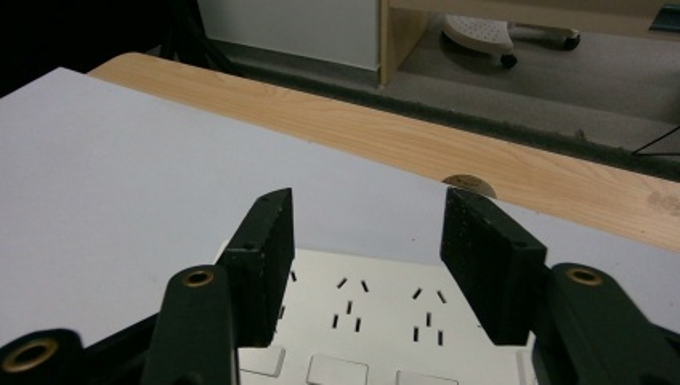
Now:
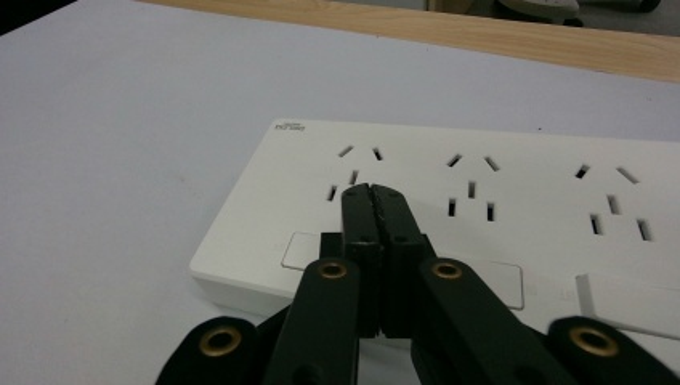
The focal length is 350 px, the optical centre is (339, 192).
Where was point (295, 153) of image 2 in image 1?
hidden
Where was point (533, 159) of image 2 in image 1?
[390, 283]
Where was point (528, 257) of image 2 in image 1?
[373, 358]
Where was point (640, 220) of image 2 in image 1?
[440, 331]
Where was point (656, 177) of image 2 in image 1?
[456, 298]
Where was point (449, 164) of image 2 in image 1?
[338, 286]
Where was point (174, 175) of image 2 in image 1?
[147, 276]
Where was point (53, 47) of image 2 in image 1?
[28, 131]
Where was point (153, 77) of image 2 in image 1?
[125, 173]
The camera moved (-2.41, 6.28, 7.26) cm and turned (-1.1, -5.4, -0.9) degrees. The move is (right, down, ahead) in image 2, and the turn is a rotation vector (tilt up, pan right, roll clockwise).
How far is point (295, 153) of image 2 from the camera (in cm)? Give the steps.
Match in image 1: hidden, so can't triangulate
Estimated depth ~ 15.1 cm
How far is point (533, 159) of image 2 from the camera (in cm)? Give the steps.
Match in image 1: (390, 283)
Lens distortion: small
Corrected for the turn = (390, 283) rotated by (1.1, 5.4, 0.9) degrees = (423, 279)
Parallax in y = 279 - 159 = 120 px
Pixels from centre = 279 - 192 = 87 px
Depth = (focal length * move down - pixels from centre * move ahead) / parallax = (350 * 6.28 - 87 * 7.26) / 120 = (2198 - 631.62) / 120 = 1566.38 / 120 = 13.1 cm
